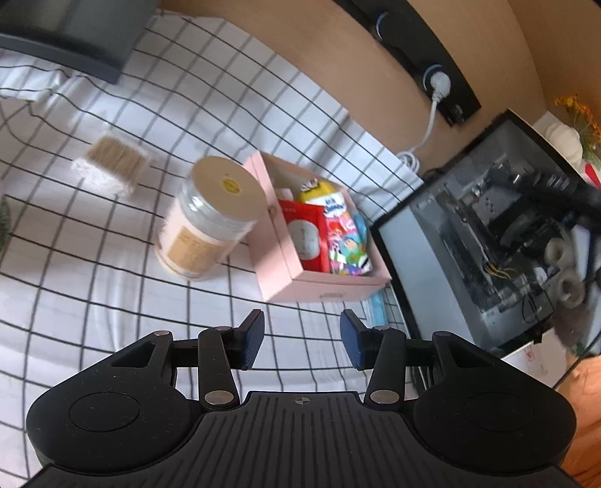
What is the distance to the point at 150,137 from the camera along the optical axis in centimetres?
29.3

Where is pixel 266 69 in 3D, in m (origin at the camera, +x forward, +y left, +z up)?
(0.354, 0.054, 0.274)

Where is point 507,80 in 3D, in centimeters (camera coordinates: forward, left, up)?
(39.8, -44.9, 37.3)

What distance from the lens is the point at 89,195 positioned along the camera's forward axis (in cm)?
20.2

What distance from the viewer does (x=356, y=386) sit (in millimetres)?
323

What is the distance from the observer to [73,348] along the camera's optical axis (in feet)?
0.429

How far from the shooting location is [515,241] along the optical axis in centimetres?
35.3

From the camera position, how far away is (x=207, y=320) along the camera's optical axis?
0.751 ft

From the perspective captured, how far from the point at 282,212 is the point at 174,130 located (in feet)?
0.592

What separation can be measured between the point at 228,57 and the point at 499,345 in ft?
1.920

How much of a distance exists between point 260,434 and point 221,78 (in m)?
0.418

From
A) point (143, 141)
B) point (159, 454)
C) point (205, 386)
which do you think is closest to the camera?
point (159, 454)

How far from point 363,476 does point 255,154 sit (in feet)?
1.245

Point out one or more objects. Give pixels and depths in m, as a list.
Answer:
- black-and-white checked cloth (94,262): 0.176 m
- red pack (305,232): 0.339 m
- beige lid (225,188): 0.217 m
- colourful packet (347,244): 0.360 m
- yellow packet (319,192): 0.401 m
- pink box (275,259): 0.301 m

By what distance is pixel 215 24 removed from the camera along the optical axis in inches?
11.16

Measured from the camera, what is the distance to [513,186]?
0.373 meters

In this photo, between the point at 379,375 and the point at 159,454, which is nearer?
the point at 159,454

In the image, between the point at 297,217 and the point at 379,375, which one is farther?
the point at 297,217
